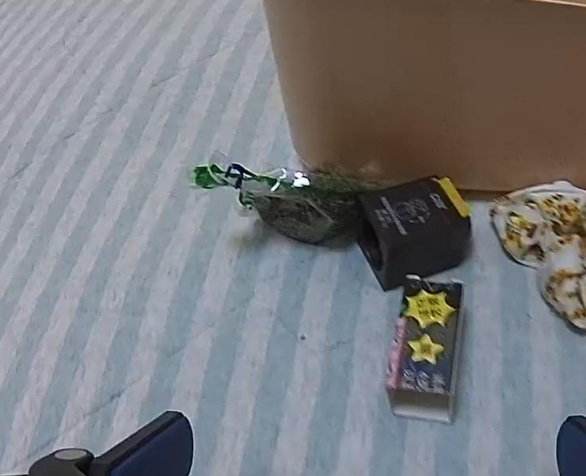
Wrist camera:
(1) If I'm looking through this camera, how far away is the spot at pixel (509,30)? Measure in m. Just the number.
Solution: 0.203
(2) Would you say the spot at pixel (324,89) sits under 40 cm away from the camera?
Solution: yes
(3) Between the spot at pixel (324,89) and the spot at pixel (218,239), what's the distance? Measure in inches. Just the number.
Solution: 3.5
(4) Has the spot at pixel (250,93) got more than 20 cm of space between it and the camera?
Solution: yes
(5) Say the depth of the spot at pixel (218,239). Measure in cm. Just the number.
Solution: 28.8
